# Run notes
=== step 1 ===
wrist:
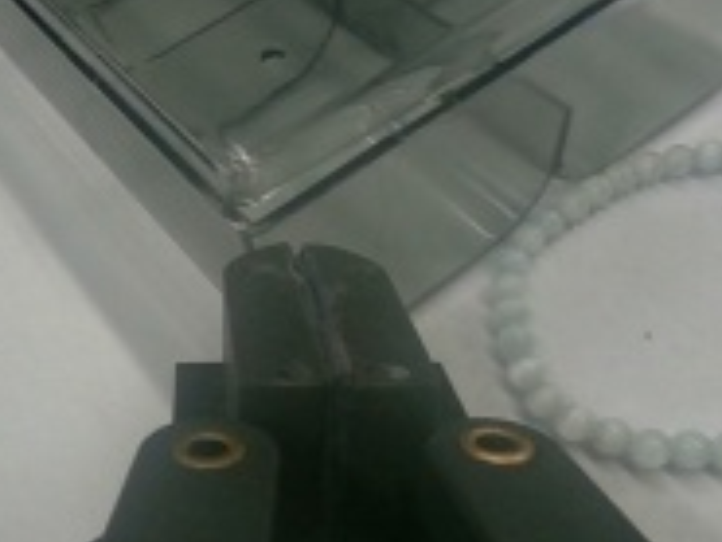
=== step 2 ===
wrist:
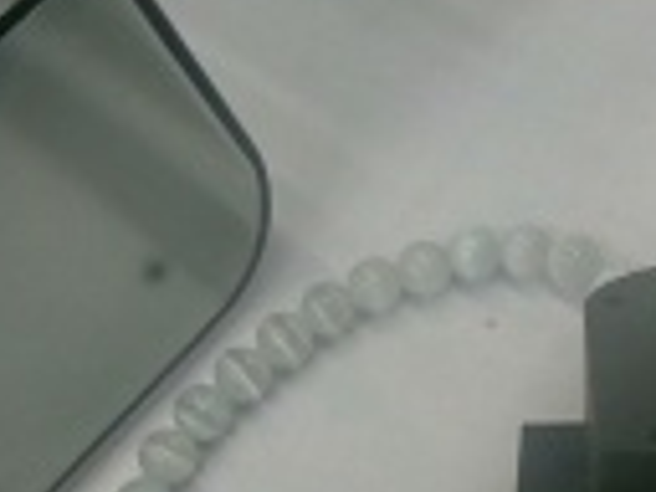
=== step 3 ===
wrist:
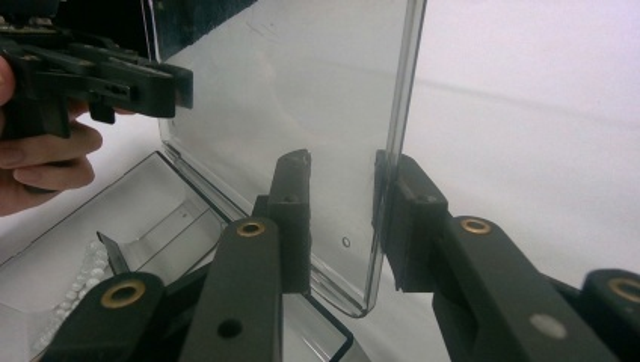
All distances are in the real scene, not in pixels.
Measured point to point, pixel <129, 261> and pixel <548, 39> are 32.9 centimeters apart.
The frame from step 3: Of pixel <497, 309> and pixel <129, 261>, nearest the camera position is pixel <497, 309>.
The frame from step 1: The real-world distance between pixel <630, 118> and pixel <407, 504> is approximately 11.3 centimeters.
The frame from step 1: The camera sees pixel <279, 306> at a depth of 9.0 centimeters.
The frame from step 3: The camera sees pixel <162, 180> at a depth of 22.2 centimeters.
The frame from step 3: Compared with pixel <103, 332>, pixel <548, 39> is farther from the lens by 18.4 centimeters.
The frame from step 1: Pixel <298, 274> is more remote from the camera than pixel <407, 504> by 2.2 centimeters.
